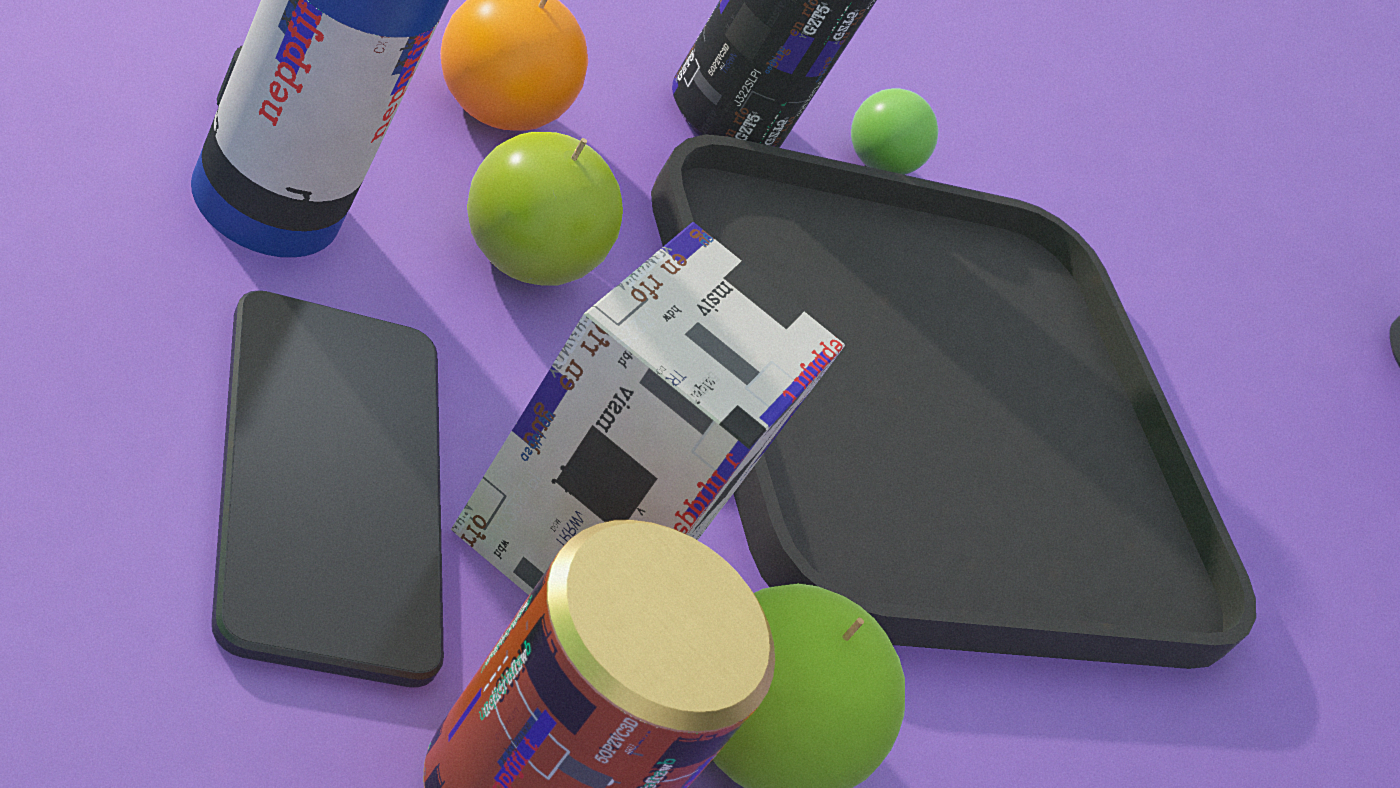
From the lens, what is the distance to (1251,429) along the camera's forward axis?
3.278 ft

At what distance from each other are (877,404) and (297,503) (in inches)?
11.30

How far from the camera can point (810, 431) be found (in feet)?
2.753

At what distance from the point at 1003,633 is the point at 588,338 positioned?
0.802ft

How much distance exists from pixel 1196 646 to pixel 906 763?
0.544 ft

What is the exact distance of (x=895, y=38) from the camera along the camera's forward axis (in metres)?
1.090

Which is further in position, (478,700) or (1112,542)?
(1112,542)

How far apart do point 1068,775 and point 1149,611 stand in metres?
0.112

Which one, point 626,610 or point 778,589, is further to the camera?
point 778,589

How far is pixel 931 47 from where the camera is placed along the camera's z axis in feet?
3.614

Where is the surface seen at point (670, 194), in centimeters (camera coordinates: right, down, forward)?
(-1.3, -8.8, 87.9)

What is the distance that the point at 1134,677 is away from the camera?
836 millimetres

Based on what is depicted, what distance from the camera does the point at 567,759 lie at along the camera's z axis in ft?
1.906

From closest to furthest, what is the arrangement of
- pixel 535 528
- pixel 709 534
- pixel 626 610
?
1. pixel 626 610
2. pixel 535 528
3. pixel 709 534

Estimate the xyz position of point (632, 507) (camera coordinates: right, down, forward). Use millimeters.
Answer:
(-23, 38, 671)

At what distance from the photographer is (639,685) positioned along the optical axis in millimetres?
564

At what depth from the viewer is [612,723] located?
22.28 inches
